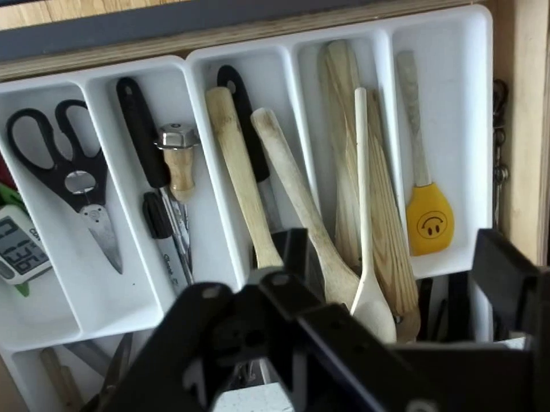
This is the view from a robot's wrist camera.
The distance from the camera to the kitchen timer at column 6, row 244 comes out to 47 cm.
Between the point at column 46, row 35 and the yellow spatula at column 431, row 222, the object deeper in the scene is the yellow spatula at column 431, row 222.
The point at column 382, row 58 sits 40 cm from the camera.
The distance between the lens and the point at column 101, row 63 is 38 cm.
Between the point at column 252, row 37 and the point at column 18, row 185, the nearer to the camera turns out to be the point at column 252, row 37.
